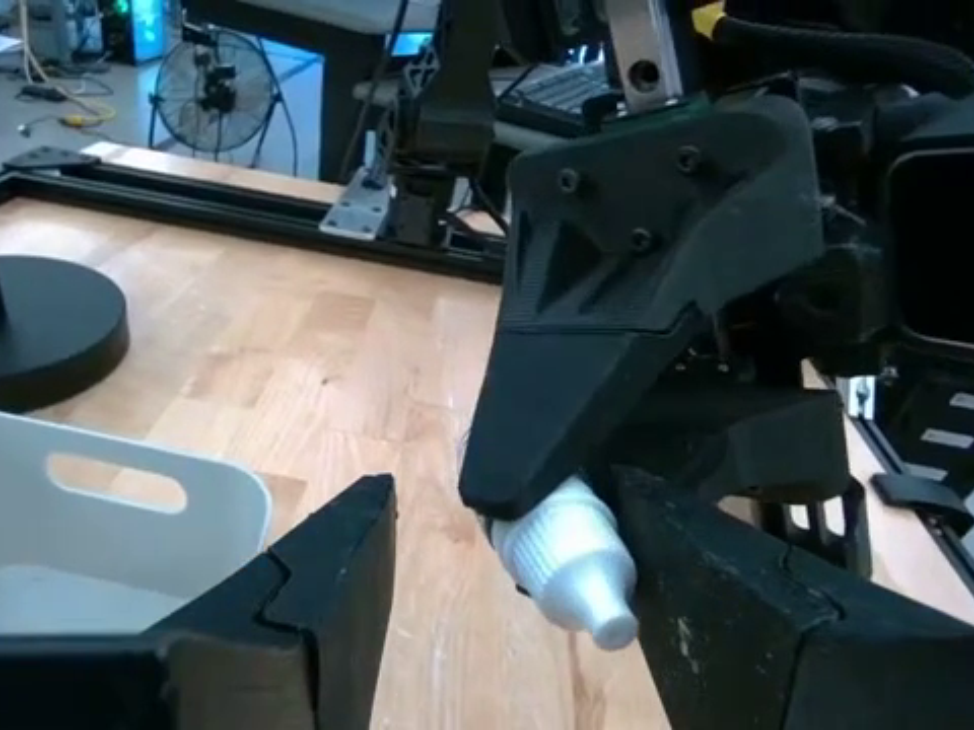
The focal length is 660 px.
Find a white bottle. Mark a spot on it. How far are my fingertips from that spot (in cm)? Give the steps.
Where the fingertips would meet: at (496, 487), depth ≈ 11.0 cm
White bottle: at (567, 562), depth ≈ 9.3 cm
Forward = object depth - fingertip depth = 9.3 - 11.0 = -1.7 cm
Right of the fingertips ≈ 0.8 cm
Down from the fingertips ≈ 0.8 cm
Straight-line distance = √(forward² + right² + down²) = √((-1.7)² + 0.8² + 0.8²) = 2.0 cm
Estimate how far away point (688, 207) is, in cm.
11.7
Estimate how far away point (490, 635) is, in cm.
29.9
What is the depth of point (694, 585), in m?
0.08
